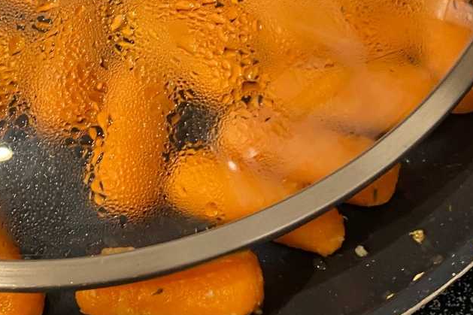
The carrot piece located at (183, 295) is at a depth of 0.39 metres.
